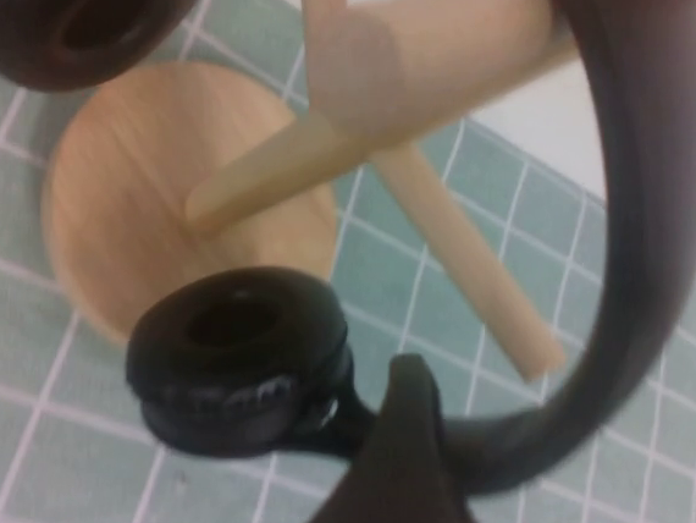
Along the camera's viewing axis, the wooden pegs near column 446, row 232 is 18.5cm out.
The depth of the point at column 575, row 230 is 45.3cm.
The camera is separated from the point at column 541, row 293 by 42.7cm.
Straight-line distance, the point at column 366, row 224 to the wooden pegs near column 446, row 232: 18.4cm.
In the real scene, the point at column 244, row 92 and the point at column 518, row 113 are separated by 15.5cm, point to point.
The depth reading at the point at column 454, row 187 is 40.5cm.
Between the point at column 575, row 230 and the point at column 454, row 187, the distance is 9.6cm.
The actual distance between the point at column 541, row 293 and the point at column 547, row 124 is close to 9.6cm.
